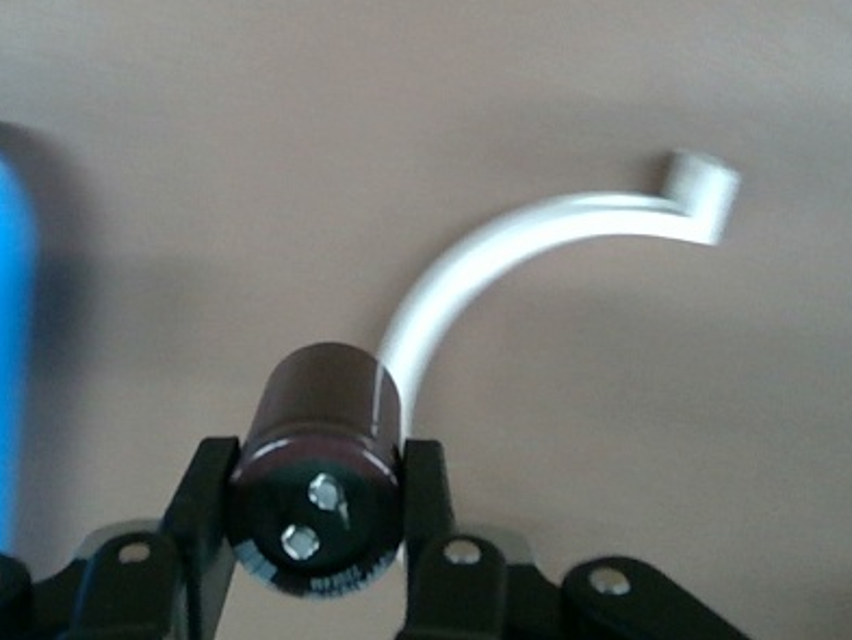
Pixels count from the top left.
the capacitor near x=313, y=517 aperture needed: 2.7 cm
distance camera to the capacitor near x=313, y=517: 13.8 cm
